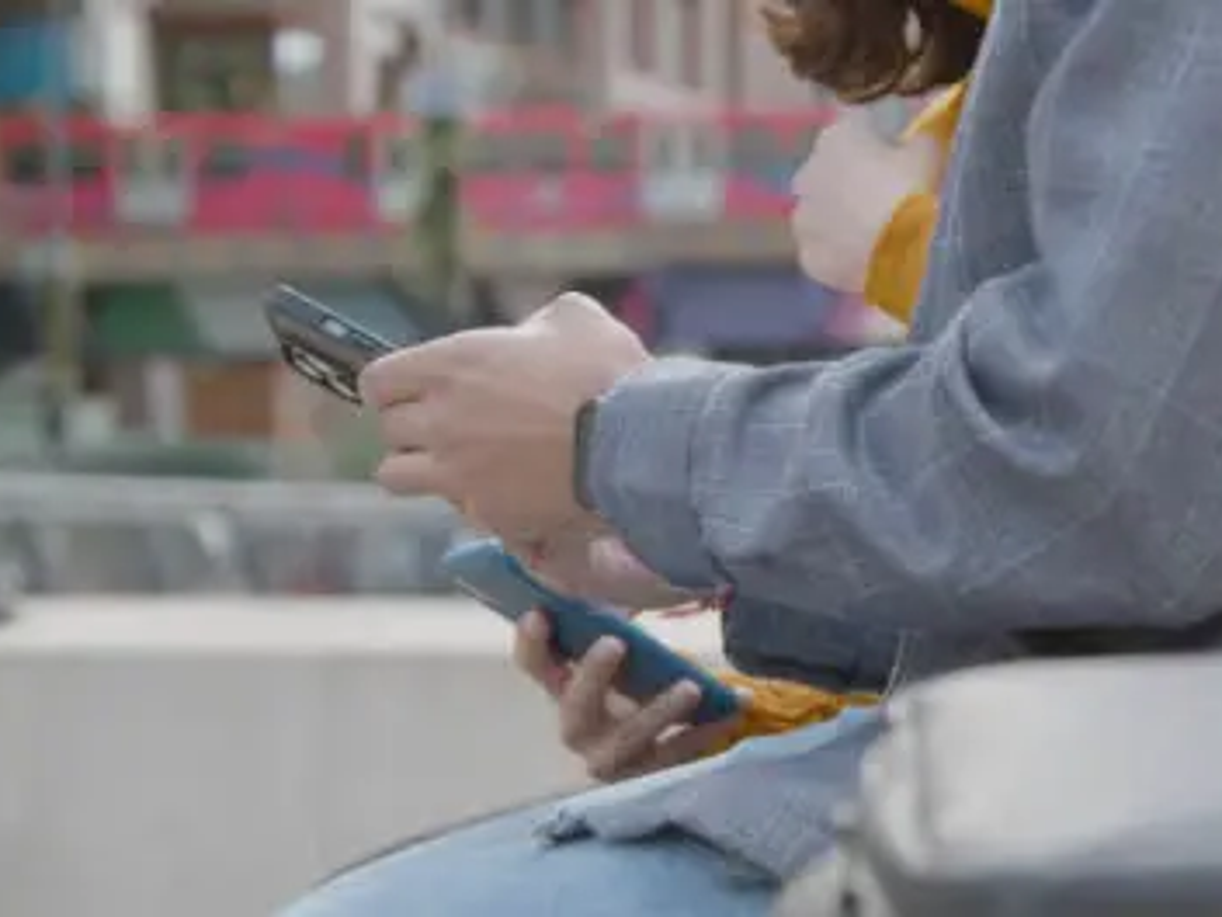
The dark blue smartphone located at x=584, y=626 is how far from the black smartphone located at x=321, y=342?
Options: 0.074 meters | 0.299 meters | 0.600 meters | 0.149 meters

0.299 meters

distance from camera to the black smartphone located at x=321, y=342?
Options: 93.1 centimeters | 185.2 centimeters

185.2 centimeters

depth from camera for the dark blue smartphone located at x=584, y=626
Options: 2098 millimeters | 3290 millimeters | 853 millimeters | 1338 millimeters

2098 millimeters

